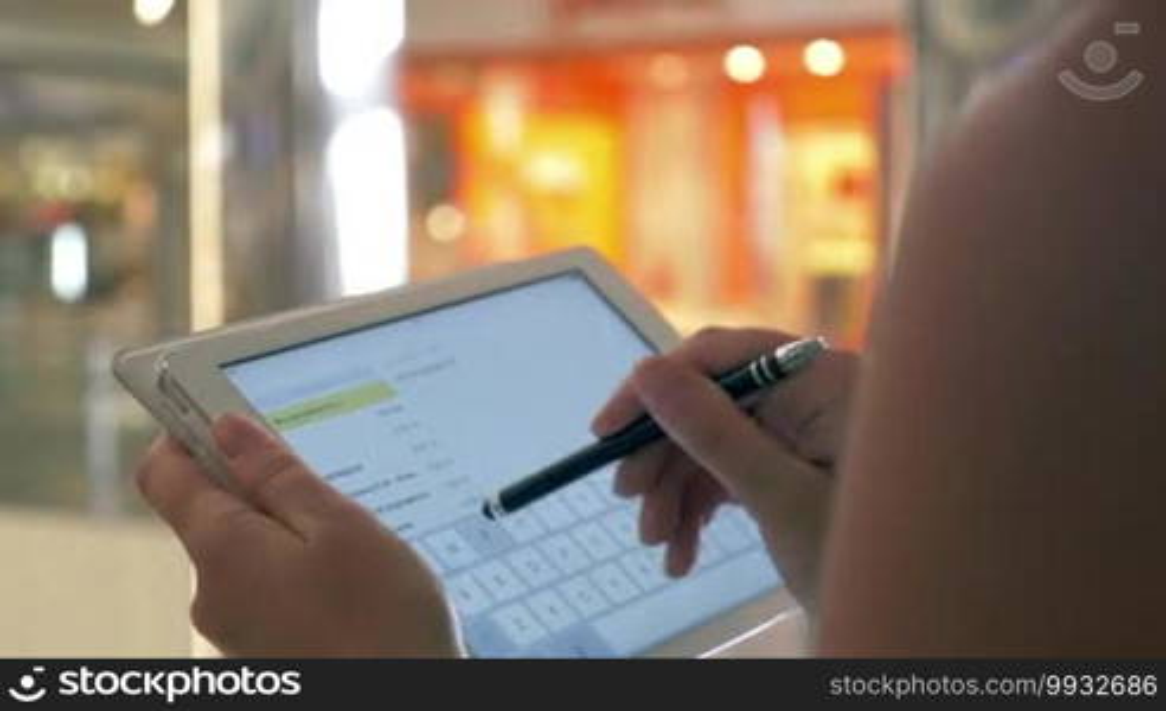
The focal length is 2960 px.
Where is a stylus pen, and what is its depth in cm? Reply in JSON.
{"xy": [648, 430], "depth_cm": 93.6}
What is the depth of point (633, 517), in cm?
96.5
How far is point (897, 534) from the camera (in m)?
0.68
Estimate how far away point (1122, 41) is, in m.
0.67
